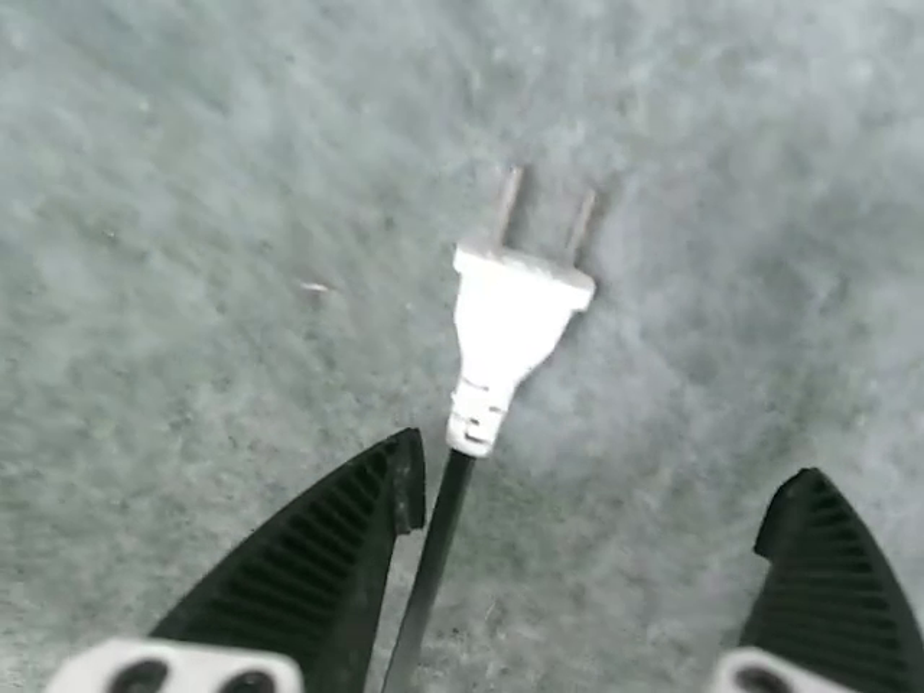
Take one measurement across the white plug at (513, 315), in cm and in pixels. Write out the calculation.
Actual size ≈ 2.2 cm
Edges: (461, 280), (556, 343)
Apparent size = √((556 - 461)² + (343 - 280)²) = 114 px
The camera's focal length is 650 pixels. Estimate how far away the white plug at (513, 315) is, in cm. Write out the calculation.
Depth = focal length · actual size / apparent size = 650 · 2.2 / 114 = 12.5 cm
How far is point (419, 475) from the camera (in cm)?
12.0
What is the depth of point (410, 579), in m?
0.154
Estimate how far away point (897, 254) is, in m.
0.123
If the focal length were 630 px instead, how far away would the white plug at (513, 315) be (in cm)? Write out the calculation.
Depth = focal length · actual size / apparent size = 630 · 2.2 / 114 = 12.2 cm
